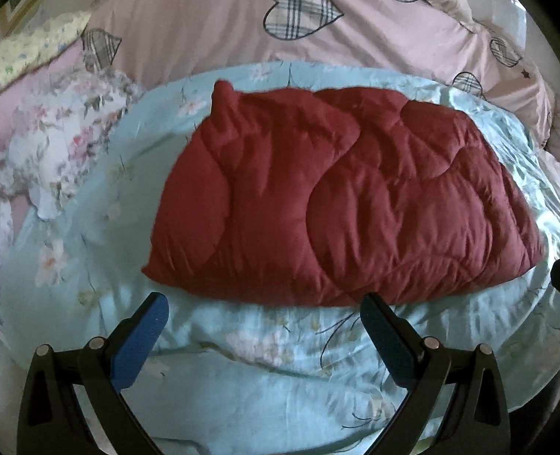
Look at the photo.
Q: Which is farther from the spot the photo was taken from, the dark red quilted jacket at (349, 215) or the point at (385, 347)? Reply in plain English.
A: Looks like the dark red quilted jacket at (349, 215).
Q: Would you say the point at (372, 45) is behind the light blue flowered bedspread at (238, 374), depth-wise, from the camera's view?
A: Yes
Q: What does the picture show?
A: It shows a dark red quilted item spread on light blue patterned bedding, with two black gripper jaws in the foreground.
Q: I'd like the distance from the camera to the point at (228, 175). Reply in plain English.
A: 7.8in from the camera.
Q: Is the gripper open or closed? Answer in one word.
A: Open
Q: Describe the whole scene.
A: A dark red, puffy quilted item lies on a pale blue sheet with a floral and branch pattern. Behind it is pinkish fabric with checked patches, and there is ruffled floral fabric at the left. Black gripper fingers reach in from the bottom of the view.
